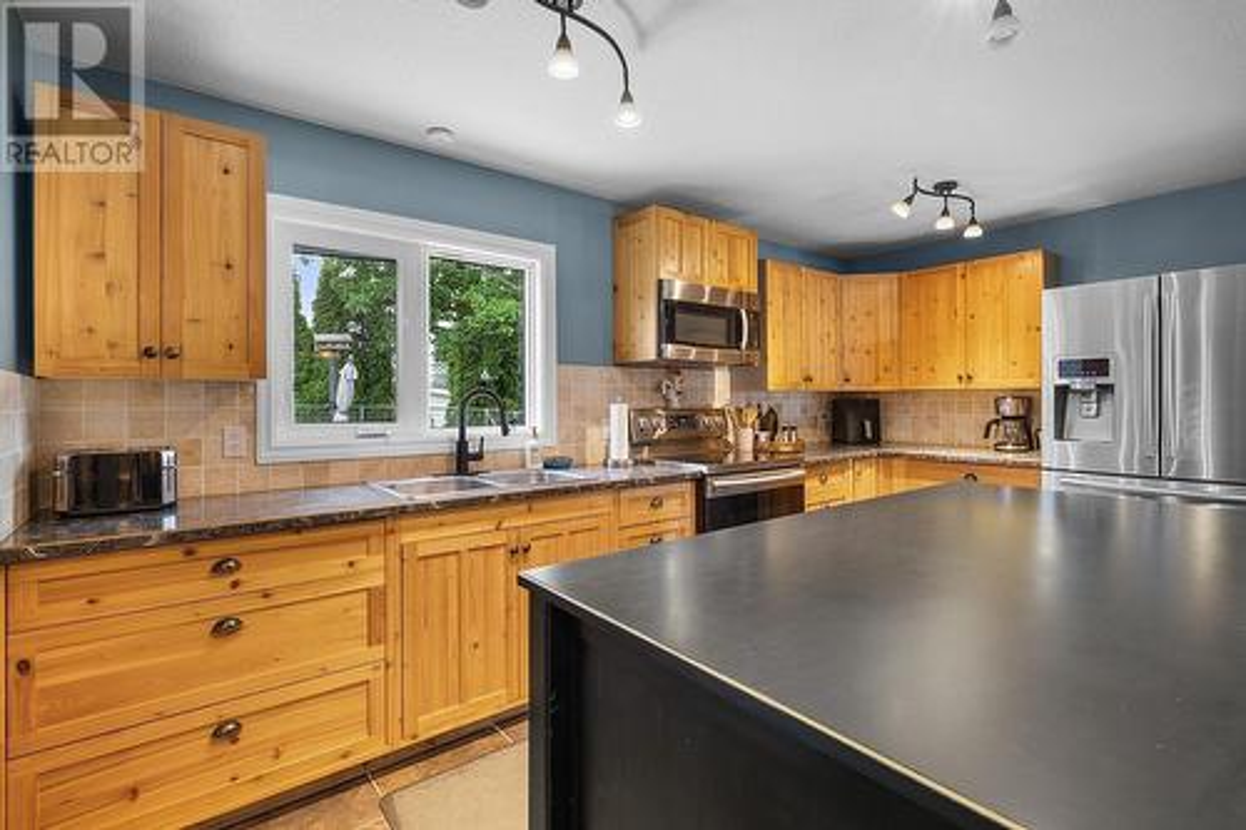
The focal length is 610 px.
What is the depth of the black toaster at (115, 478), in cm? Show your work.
Endpoints: (53, 484), (177, 479)
Physical size ~ 37.8 cm
Apparent size = sqrt((177 - 53)**2 + (484 - 479)**2) = 124 px
Distance from the camera = focal length * physical size / apparent size = 610 * 37.8 / 124 = 186.0 cm
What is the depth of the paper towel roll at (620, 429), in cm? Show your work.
Endpoints: (619, 402), (619, 464)
Physical size ~ 34.2 cm
Apparent size = 464 - 402 = 62 px
Distance from the camera = focal length * physical size / apparent size = 610 * 34.2 / 62 = 336.5 cm
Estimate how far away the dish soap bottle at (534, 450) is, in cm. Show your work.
Endpoints: (533, 425), (533, 469)
Physical size ~ 22.7 cm
Apparent size = 469 - 425 = 44 px
Distance from the camera = focal length * physical size / apparent size = 610 * 22.7 / 44 = 314.7 cm
